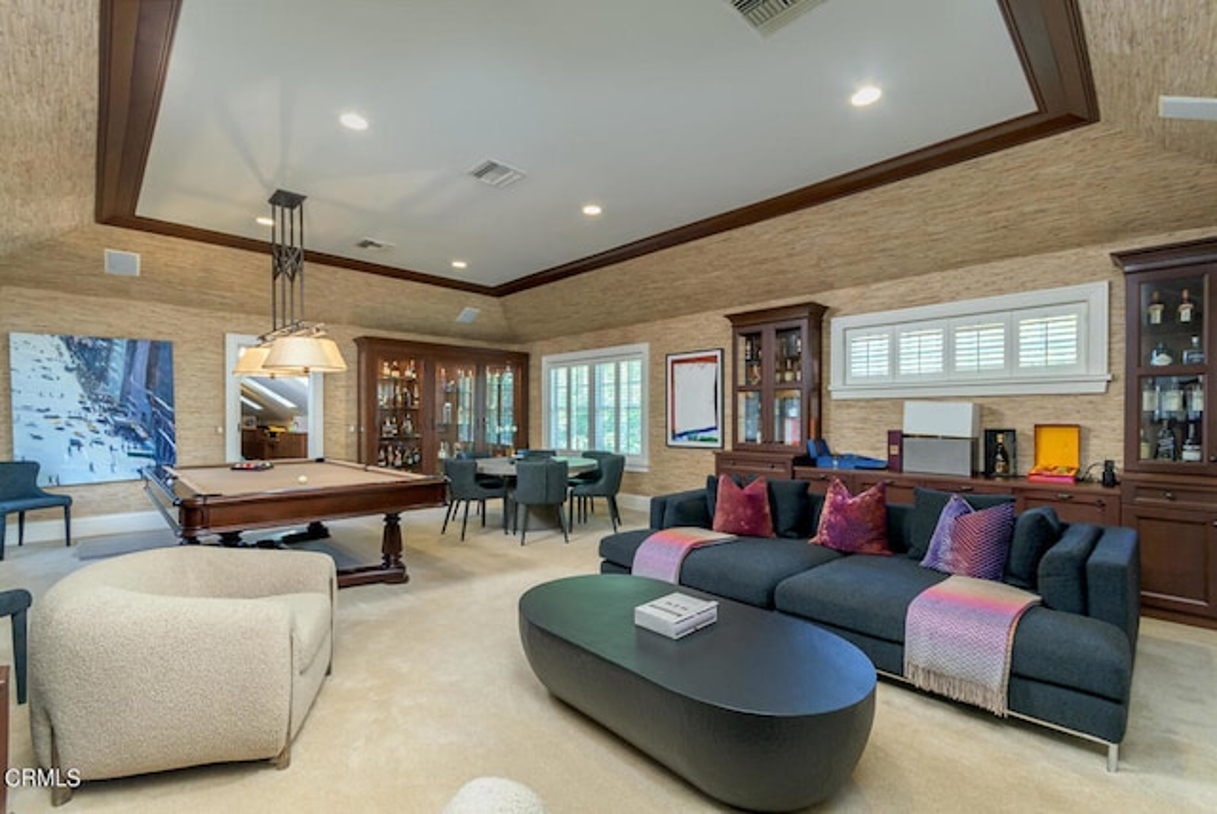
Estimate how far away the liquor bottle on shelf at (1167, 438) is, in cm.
376.0
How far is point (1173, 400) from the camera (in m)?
3.770
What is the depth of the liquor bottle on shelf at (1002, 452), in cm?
464.8
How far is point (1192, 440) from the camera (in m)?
3.660
